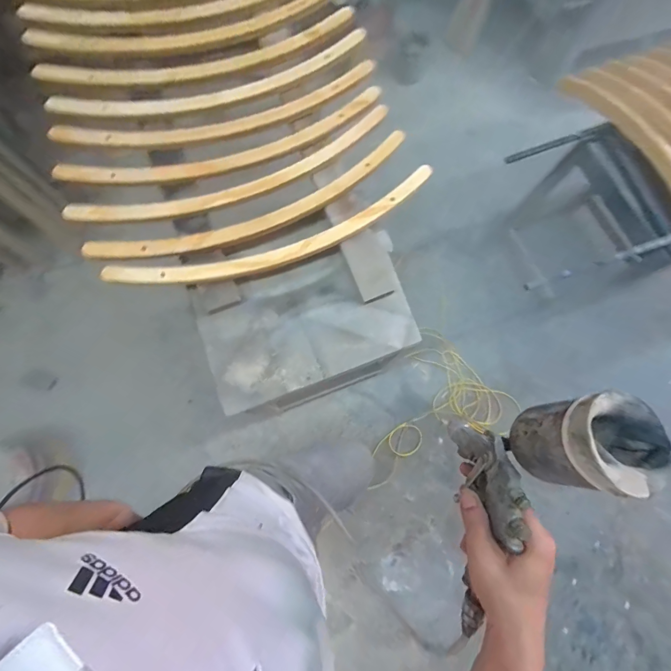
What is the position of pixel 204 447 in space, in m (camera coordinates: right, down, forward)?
(-0.532, 0.455, 1.403)

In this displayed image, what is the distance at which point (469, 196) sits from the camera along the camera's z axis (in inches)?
67.78

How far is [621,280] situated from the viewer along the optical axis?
1423 millimetres

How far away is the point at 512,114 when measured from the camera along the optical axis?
1.953 m

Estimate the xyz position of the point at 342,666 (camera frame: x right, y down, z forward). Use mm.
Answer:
(24, 1155, 1205)

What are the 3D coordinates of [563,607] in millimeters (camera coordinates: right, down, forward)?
(859, 1025, 1300)

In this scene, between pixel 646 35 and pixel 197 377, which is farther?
pixel 646 35

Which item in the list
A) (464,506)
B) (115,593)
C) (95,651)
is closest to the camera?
(95,651)

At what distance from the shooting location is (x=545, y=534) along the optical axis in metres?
0.305

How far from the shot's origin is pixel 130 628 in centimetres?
17.5

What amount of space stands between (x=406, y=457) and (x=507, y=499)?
1.131m

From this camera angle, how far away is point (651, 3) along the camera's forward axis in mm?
1526

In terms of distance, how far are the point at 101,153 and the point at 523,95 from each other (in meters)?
2.111

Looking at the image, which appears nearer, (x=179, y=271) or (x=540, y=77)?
(x=179, y=271)

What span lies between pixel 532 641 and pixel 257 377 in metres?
0.722

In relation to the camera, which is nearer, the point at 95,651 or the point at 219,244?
the point at 95,651

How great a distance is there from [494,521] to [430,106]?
2.295 meters

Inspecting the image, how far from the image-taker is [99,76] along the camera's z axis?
0.954 m

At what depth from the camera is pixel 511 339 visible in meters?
1.637

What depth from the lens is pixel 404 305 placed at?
3.056ft

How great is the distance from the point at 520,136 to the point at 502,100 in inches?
8.93

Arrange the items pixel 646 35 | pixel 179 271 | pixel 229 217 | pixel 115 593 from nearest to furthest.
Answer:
1. pixel 115 593
2. pixel 179 271
3. pixel 229 217
4. pixel 646 35

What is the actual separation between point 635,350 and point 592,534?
2.771 feet
